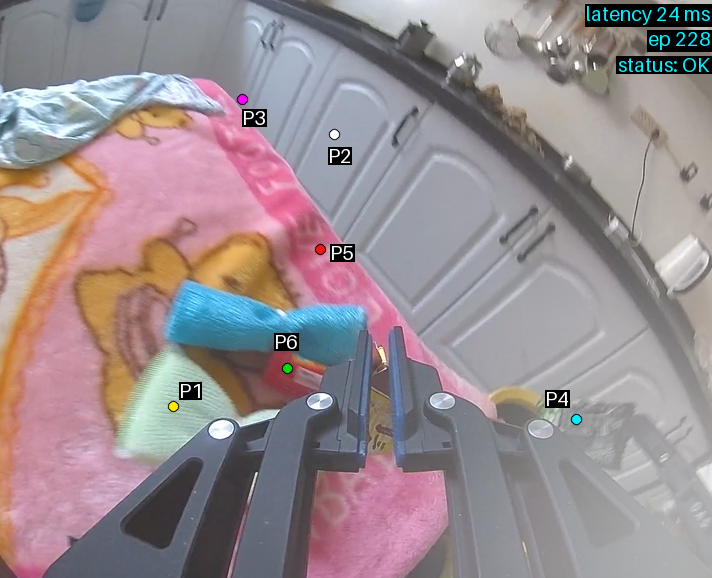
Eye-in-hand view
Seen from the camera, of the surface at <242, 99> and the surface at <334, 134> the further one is the surface at <242, 99>.
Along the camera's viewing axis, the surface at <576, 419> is 0.154 m out.
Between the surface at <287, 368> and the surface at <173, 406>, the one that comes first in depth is the surface at <173, 406>.
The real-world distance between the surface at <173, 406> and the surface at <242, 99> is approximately 1.419 m.
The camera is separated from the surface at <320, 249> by 0.360 m.
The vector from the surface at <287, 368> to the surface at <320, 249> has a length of 0.173 m.
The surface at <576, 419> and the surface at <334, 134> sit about 0.986 m from each other.
